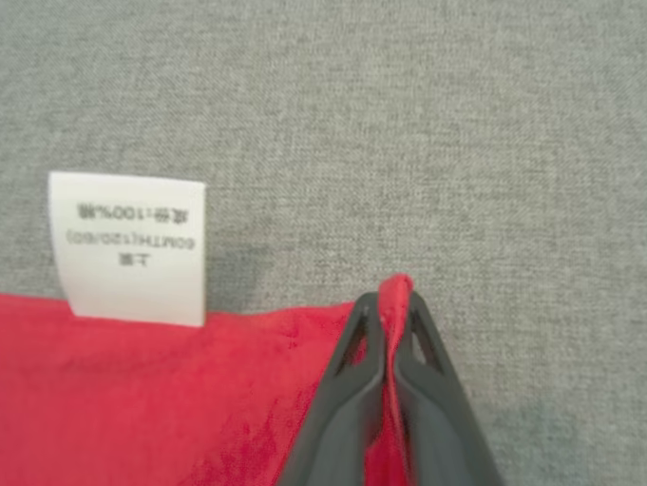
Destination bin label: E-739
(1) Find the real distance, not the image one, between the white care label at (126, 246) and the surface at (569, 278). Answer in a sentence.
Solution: I get 9.4 cm.
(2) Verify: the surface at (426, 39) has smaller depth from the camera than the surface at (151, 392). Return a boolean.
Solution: false
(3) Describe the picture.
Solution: A dark gripper pinches the corner of a red cloth with a white tag, against a grey woven-looking surface.
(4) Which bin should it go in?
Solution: It should go in bin E-739.
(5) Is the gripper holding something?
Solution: Yes, it is.
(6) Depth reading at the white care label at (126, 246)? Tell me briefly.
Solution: 9.3 cm or so.
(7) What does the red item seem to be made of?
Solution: It seems to be made of soft fabric.
